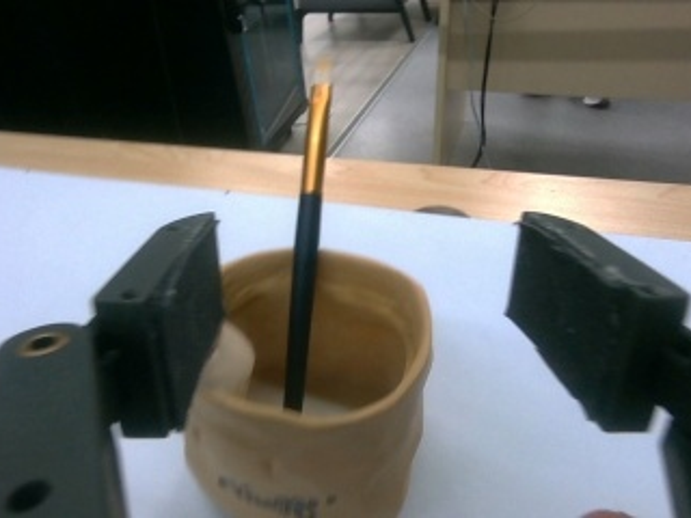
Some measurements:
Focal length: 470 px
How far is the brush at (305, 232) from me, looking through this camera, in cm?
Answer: 15.1 cm.
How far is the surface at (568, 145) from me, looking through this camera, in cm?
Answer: 181.1 cm.
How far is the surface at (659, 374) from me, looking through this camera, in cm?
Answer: 7.5 cm.
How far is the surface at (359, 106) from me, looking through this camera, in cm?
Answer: 224.4 cm.
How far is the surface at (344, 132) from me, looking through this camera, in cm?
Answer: 203.2 cm.
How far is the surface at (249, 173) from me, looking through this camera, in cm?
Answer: 40.6 cm.
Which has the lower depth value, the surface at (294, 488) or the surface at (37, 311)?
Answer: The surface at (294, 488).
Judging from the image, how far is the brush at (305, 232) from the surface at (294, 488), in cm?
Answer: 7.6 cm.
